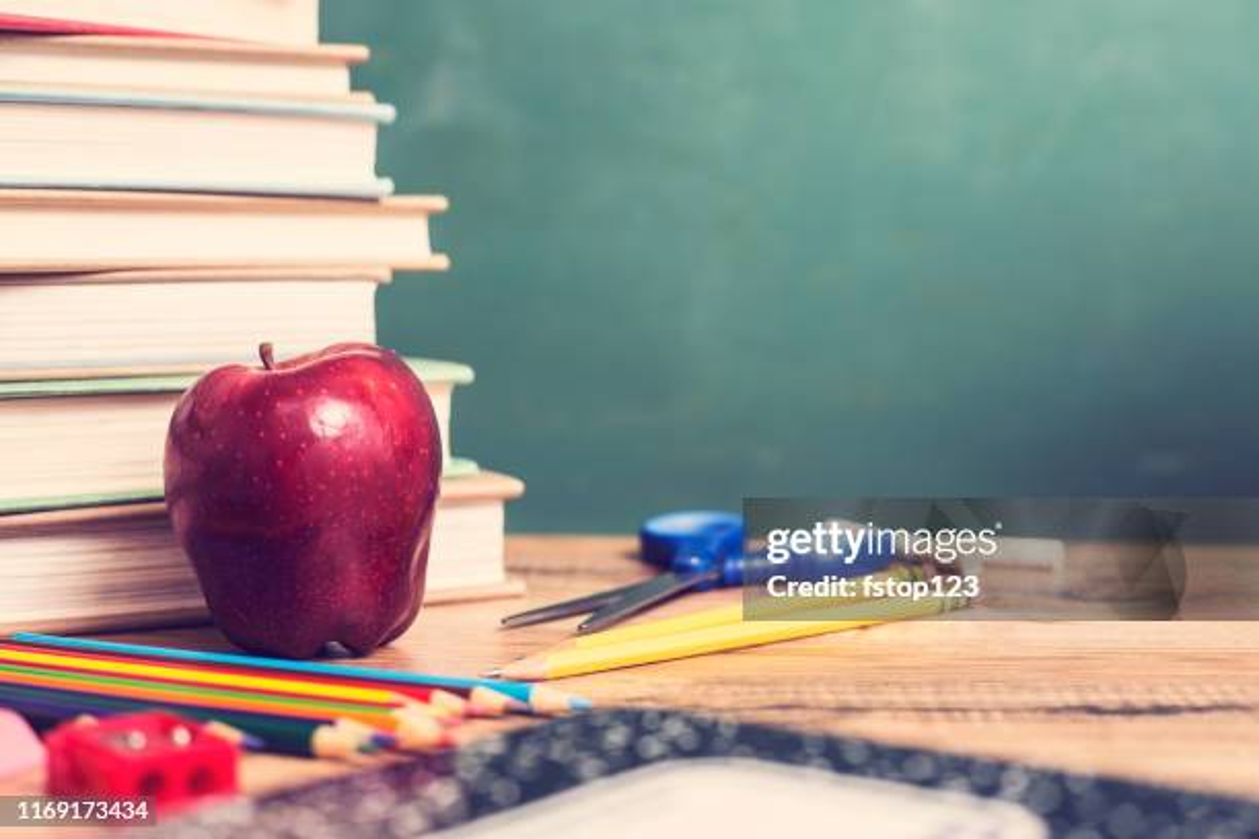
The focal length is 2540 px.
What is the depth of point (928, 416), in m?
0.925
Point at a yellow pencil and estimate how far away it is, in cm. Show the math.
Pixel: (712, 638)
Edge pixels: (502, 675), (963, 601)
Size in the image = √((963 − 502)² + (675 − 601)²) = 467 px
Actual size ≈ 12.7 cm
Depth = focal length × actual size ÷ size in the image = 2540 × 12.7 ÷ 467 = 69.1 cm
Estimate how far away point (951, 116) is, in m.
0.910
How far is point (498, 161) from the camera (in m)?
0.927
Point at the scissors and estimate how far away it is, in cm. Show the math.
Pixel: (684, 568)
Edge pixels: (502, 622), (889, 560)
Size in the image = √((889 − 502)² + (622 − 560)²) = 392 px
Actual size ≈ 12.7 cm
Depth = focal length × actual size ÷ size in the image = 2540 × 12.7 ÷ 392 = 82.3 cm
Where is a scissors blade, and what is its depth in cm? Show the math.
Pixel: (572, 605)
Edge pixels: (502, 626), (657, 578)
Size in the image = √((657 − 502)² + (626 − 578)²) = 162 px
Actual size ≈ 4.8 cm
Depth = focal length × actual size ÷ size in the image = 2540 × 4.8 ÷ 162 = 75.3 cm
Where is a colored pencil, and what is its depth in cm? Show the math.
Pixel: (348, 673)
Edge pixels: (15, 636), (587, 702)
Size in the image = √((587 − 15)² + (702 − 636)²) = 576 px
Actual size ≈ 14.2 cm
Depth = focal length × actual size ÷ size in the image = 2540 × 14.2 ÷ 576 = 62.6 cm
